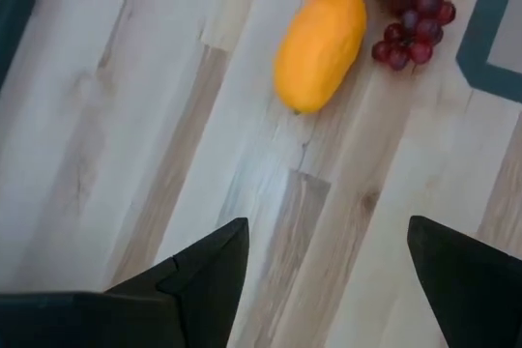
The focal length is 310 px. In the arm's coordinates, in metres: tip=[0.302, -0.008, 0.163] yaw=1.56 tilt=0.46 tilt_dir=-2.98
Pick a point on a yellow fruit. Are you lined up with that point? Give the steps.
Yellow fruit: pixel (319, 48)
Going straight down, the gripper lands at: (329, 218)
Offset right in the picture: about -0.005 m
Offset up in the picture: about 0.134 m
Picture right, in the arm's axes = (cos(yaw), sin(yaw)) = (cos(1.56), sin(1.56)) = (0.011, 1.000)
Picture up, in the arm's axes = (-sin(yaw), cos(yaw)) = (-1.000, 0.011)
Move = offset right * picture right + offset up * picture up = -0.005 * (0.011, 1.000) + 0.134 * (-1.000, 0.011) = (-0.134, -0.004) m
Target = tip + move = (0.302, -0.008) + (-0.134, -0.004) = (0.168, -0.012) m
Distance to move = sqrt((-0.134)^2 + (-0.004)^2) = 0.134 m
Lined up (within 0.02 m)? 0.134 >= 0.02, so no
